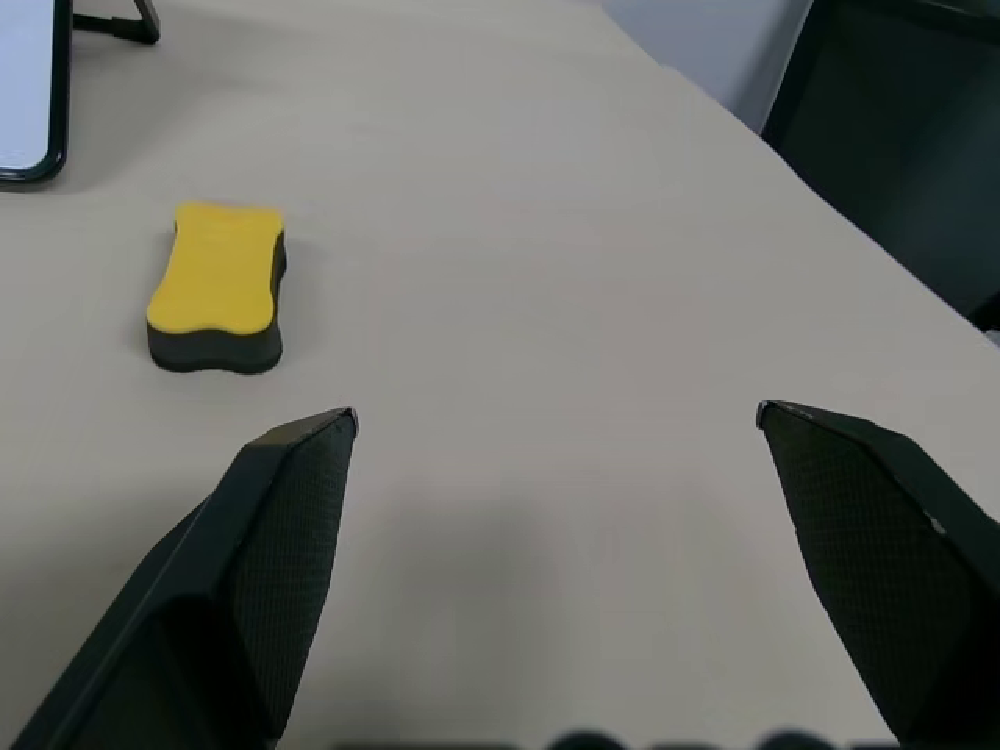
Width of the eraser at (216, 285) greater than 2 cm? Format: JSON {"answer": true}
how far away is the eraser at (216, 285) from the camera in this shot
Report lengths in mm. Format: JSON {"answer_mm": 185}
